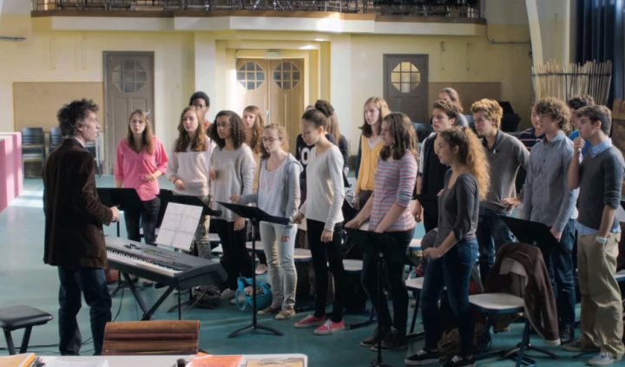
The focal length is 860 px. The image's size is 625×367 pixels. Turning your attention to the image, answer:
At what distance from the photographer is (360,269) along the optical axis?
23.3 feet

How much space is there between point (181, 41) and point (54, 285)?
11.0 meters

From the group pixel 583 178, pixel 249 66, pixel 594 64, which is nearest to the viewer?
pixel 583 178

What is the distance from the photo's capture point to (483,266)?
720 centimetres

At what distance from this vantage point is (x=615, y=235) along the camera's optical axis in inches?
234

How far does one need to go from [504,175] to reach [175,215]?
2.61 metres

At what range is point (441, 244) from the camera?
5.60 meters

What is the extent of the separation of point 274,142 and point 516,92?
14.2m

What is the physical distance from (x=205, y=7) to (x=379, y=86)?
4.34 meters

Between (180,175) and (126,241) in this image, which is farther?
(180,175)

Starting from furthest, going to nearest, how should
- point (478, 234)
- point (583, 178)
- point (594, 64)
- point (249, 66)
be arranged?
point (249, 66) > point (594, 64) > point (478, 234) > point (583, 178)

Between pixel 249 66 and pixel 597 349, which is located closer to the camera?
pixel 597 349

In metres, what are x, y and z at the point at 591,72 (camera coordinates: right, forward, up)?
(4.40, 13.63, 1.75)

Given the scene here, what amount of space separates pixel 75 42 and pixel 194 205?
13277 millimetres

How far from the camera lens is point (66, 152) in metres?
5.25

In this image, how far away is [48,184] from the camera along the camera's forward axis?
538cm

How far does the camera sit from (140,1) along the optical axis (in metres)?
18.8

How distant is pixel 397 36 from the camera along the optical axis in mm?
19594

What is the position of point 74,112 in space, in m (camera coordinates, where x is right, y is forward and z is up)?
(-1.46, 5.30, 0.44)

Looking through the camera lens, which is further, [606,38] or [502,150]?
[606,38]

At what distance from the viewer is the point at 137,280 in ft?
27.8

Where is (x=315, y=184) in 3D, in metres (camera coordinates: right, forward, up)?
(0.02, 6.65, -0.01)

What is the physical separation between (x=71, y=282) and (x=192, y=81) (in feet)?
44.7
